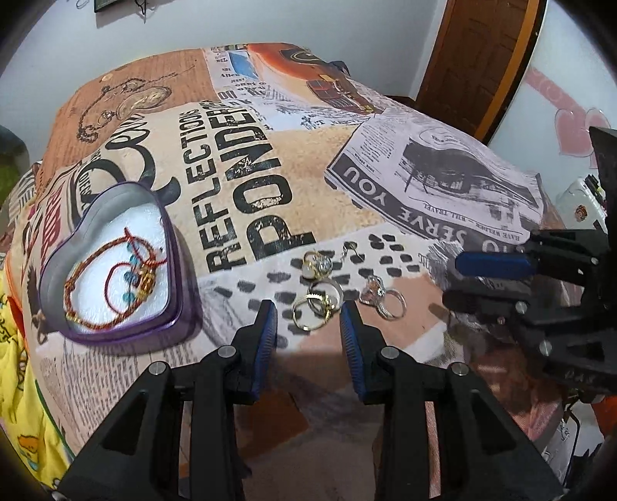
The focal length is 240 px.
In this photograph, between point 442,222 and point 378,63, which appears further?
point 378,63

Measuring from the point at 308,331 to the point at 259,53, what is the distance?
0.669 meters

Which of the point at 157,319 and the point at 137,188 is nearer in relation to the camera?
the point at 157,319

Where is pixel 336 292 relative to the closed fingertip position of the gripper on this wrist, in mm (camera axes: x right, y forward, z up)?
(16, 9, 8)

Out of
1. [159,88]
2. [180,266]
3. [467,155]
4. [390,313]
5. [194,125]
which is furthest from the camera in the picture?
[159,88]

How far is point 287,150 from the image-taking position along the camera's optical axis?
17.9 centimetres

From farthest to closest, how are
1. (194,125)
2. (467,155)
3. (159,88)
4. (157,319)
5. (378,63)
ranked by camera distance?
(378,63)
(159,88)
(467,155)
(194,125)
(157,319)

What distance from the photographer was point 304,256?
0.146 meters

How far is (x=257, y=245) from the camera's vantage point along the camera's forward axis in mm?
142

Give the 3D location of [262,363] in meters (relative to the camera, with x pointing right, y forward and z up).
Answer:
(-0.017, 0.077, -0.041)

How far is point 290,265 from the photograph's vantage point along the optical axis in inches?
5.54

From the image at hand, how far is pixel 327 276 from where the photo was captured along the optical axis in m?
0.144

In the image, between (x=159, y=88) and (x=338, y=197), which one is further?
(x=159, y=88)

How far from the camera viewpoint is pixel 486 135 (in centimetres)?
80.3

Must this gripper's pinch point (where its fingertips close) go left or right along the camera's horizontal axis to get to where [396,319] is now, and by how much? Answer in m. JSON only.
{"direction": "right", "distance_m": 0.053}

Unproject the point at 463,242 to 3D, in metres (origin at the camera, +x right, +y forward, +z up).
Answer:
(0.130, 0.171, 0.005)

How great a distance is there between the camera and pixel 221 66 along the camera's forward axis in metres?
0.412

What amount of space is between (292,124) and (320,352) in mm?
194

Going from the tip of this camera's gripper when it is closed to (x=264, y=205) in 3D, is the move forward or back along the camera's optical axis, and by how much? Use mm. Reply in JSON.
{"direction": "forward", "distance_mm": 25}

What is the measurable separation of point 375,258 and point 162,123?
0.238 metres

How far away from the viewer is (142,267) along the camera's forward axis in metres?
0.097

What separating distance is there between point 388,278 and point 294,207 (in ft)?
0.263

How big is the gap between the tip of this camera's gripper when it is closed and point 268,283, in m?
0.027

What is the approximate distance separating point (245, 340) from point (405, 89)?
2319 mm

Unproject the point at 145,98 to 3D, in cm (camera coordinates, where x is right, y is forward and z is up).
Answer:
(-34.5, 33.3, 31.5)

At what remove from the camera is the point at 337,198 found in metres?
0.179

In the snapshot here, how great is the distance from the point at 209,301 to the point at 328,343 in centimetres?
6.7
